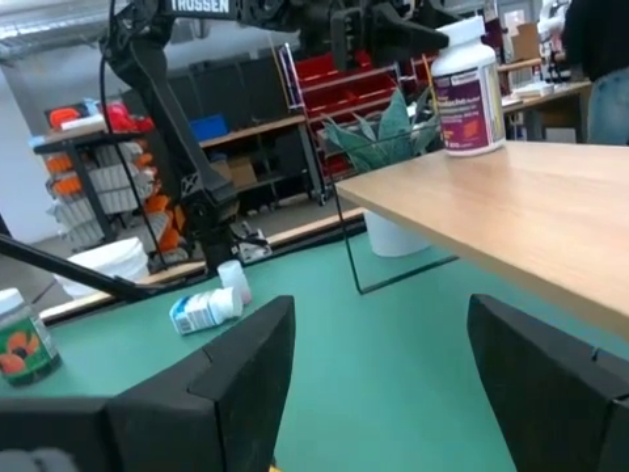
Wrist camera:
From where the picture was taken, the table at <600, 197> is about twenty-five centimetres away.
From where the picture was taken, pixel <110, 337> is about sixty centimetres away.
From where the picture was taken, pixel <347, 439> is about thirty-two centimetres away.
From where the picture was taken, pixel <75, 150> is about two hundred forty-two centimetres away.
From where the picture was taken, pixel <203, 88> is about three hundred ninety-six centimetres away.
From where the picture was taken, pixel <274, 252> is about seventy-four centimetres away.
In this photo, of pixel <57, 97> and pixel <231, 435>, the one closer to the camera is pixel <231, 435>.
